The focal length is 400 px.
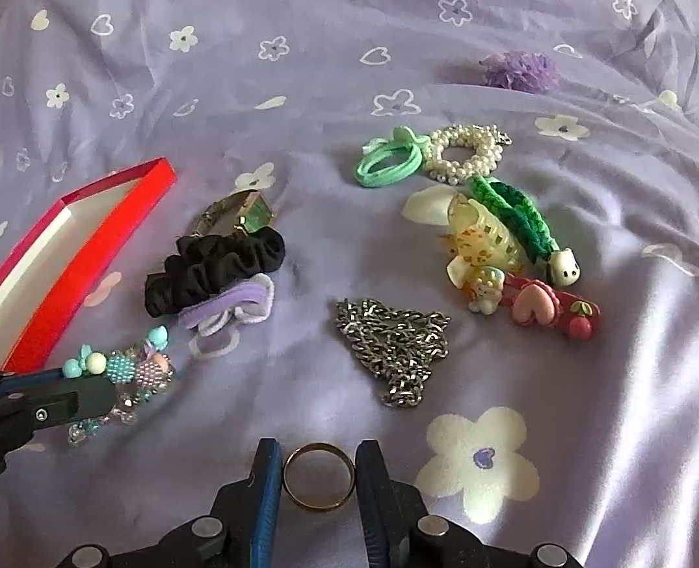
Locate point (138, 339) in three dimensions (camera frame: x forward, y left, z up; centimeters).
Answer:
(20.8, 12.2, -3.0)

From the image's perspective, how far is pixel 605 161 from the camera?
219 mm

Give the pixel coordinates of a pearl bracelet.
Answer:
(437, 155)

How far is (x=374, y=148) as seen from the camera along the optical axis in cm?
26.4

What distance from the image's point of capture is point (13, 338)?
272 mm

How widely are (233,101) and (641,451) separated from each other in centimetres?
49.1

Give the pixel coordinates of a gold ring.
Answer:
(318, 477)

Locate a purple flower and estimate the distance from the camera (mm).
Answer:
[518, 71], 312 mm

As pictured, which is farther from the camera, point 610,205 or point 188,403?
point 610,205

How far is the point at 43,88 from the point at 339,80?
0.509 meters

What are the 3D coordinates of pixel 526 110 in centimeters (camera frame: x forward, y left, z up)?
(29.5, -15.0, 15.2)

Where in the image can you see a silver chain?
(398, 344)

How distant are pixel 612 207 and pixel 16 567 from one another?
352mm

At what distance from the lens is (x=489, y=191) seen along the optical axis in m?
0.190

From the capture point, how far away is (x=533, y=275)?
166 millimetres

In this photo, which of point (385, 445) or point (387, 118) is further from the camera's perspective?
point (387, 118)

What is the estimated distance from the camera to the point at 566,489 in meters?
0.098

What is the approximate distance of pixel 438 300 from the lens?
0.593 feet

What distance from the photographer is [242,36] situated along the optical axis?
1.576 feet

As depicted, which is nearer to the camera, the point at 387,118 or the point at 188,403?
the point at 188,403
